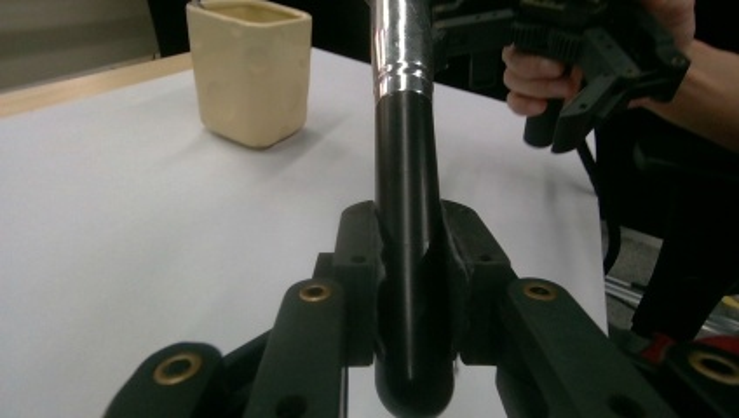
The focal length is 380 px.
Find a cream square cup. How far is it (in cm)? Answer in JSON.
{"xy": [250, 35], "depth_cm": 27.9}
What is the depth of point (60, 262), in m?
0.214
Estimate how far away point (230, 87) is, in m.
0.306
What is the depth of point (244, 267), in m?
0.234
